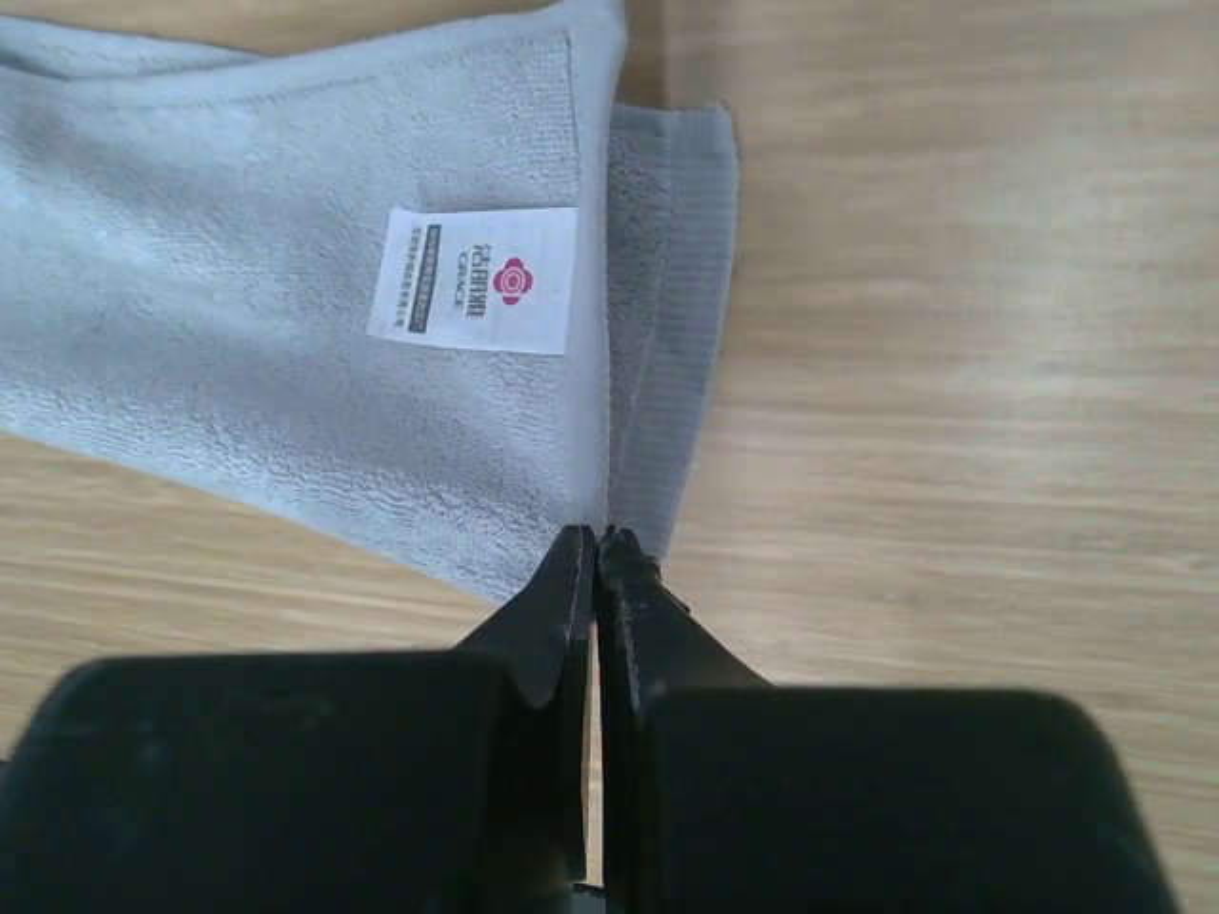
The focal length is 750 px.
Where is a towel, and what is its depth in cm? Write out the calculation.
Pixel: (197, 195)
Edges: (367, 42), (367, 547)
Apparent size = 547 - 42 = 505 px
Actual size ≈ 13.2 cm
Depth = focal length * actual size / apparent size = 750 * 13.2 / 505 = 19.6 cm
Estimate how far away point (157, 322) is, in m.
0.22
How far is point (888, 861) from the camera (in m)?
0.03
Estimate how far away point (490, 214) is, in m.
0.19
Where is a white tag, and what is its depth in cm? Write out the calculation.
Pixel: (471, 280)
Edges: (468, 346), (476, 212)
Apparent size = sqrt((476 - 468)^2 + (346 - 212)^2) = 134 px
Actual size ≈ 3.4 cm
Depth = focal length * actual size / apparent size = 750 * 3.4 / 134 = 19.0 cm
